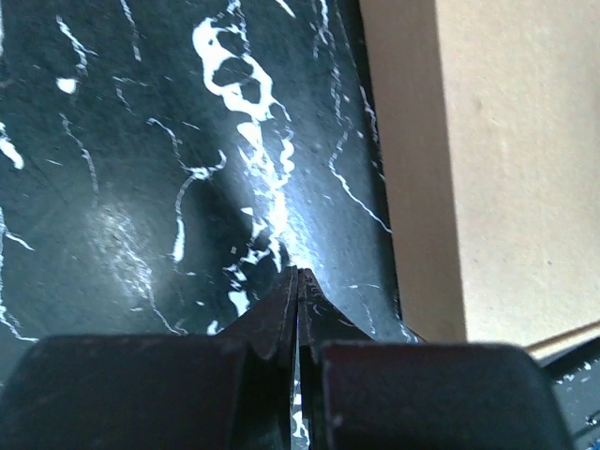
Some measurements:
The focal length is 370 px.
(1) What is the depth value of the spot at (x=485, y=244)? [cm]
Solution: Maybe 13.1 cm.
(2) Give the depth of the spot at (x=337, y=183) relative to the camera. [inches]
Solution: Depth: 6.6 in.
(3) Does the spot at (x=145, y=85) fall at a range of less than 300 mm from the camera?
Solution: yes
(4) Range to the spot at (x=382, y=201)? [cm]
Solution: 17.5 cm or so.
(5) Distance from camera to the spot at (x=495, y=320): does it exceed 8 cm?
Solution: yes
